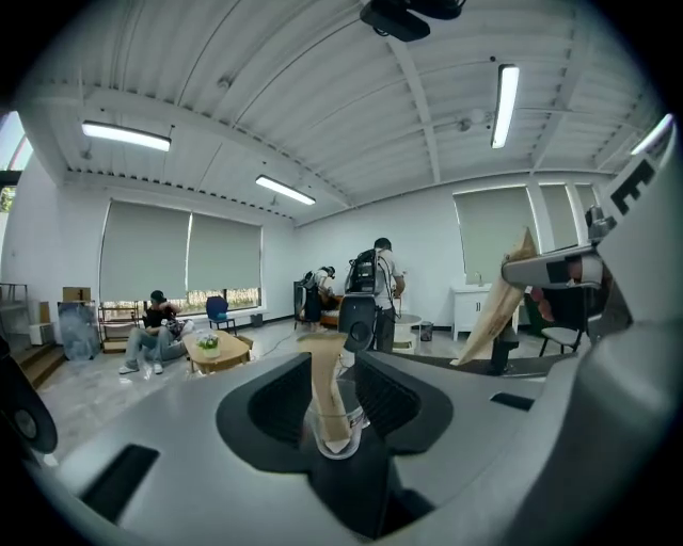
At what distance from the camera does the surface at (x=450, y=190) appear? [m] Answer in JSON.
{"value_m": 2.45}

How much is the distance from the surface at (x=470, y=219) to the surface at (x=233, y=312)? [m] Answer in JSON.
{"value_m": 5.11}

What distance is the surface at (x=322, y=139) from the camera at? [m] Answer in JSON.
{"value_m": 1.71}

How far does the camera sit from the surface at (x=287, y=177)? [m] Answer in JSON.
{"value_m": 2.37}

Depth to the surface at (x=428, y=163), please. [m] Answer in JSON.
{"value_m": 2.16}

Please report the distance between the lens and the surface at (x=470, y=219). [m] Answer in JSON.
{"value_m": 2.33}

